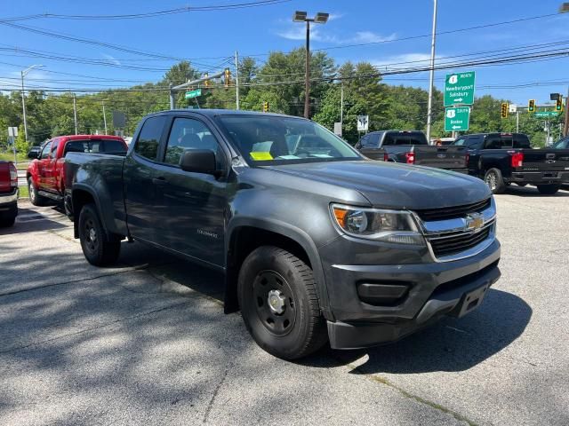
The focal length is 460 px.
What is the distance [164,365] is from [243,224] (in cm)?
116

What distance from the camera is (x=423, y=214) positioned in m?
2.85

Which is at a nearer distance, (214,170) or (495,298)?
(214,170)

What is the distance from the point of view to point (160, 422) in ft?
8.58

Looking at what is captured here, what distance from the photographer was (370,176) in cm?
326

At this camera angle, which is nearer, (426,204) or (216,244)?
(426,204)

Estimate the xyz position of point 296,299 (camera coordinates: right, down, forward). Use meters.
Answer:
(0.08, 0.58, 3.06)

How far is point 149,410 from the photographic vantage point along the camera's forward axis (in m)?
2.74

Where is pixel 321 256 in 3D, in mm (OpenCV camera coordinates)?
(230, 274, 2842)

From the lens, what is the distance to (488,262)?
3.24 meters

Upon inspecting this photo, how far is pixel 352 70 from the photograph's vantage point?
257 feet

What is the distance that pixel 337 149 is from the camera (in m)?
4.51

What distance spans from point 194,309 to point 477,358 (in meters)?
2.54

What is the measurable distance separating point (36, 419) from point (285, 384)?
4.91 ft

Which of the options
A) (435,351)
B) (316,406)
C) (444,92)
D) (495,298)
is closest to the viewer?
(316,406)

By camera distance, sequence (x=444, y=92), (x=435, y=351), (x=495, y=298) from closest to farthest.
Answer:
1. (x=435, y=351)
2. (x=495, y=298)
3. (x=444, y=92)

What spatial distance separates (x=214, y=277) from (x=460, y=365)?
9.94 ft

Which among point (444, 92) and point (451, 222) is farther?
point (444, 92)

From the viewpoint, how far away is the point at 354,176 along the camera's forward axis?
10.6 ft

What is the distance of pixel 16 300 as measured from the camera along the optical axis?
4699 millimetres

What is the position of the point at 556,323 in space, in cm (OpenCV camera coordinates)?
(241, 98, 405)

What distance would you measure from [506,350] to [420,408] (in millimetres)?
1193

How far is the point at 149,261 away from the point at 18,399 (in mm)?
3395
